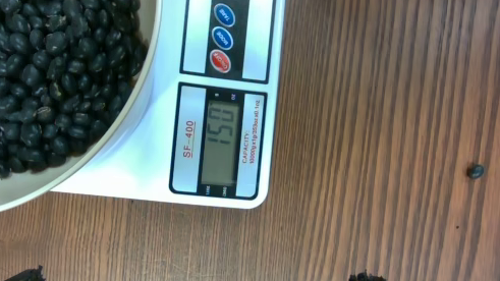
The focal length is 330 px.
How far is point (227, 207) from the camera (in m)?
0.207
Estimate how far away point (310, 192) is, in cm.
22.0
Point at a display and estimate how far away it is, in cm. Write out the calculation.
Location: (220, 131)
Edges: (217, 186), (223, 101)
Span in pixels = sqrt((223 - 217)^2 + (186 - 101)^2) = 85 px
True span: about 5.2 cm
Depth = focal length * true span / span in pixels = 330 * 5.2 / 85 = 20.2 cm
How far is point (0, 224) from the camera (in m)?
0.225
